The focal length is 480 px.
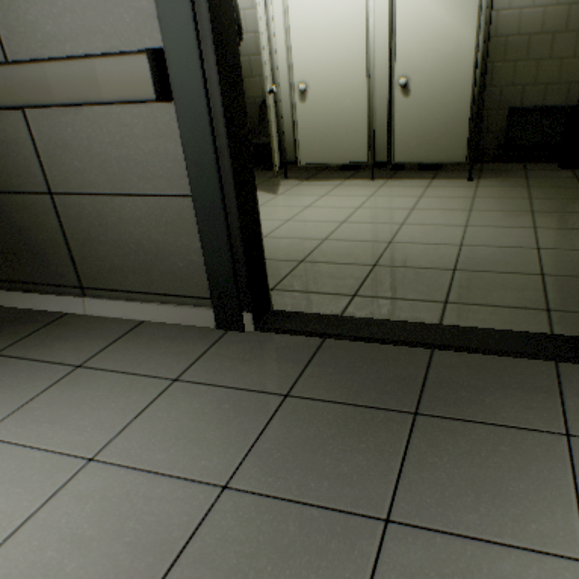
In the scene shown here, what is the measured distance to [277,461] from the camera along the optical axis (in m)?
1.50

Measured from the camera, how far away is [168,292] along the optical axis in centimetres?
253

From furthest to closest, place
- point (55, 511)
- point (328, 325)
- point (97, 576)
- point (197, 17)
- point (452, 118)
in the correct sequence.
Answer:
1. point (452, 118)
2. point (328, 325)
3. point (197, 17)
4. point (55, 511)
5. point (97, 576)

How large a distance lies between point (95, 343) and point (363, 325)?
130 centimetres

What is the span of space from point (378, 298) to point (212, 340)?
92 centimetres

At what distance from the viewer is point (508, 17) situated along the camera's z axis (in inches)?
225

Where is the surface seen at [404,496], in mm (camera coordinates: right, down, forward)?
(334, 602, 1305)

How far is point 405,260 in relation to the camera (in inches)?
124

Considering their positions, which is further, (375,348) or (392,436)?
(375,348)

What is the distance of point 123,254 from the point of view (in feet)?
8.33

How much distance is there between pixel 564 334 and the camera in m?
2.07

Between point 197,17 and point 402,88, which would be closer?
point 197,17

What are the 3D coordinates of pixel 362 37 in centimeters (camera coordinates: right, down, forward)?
(77, -251, 529)

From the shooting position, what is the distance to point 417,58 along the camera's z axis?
5.15 meters

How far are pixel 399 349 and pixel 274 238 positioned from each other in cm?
200

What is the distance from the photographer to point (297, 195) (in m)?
5.28

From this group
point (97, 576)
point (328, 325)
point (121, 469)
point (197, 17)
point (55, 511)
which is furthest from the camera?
point (328, 325)

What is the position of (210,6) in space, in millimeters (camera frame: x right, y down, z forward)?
(-268, -995, 1938)

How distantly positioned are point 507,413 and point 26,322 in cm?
247

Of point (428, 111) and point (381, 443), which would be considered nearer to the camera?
point (381, 443)

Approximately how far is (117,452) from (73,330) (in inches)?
45.1

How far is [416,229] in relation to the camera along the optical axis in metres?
3.81

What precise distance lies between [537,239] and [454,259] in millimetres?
729
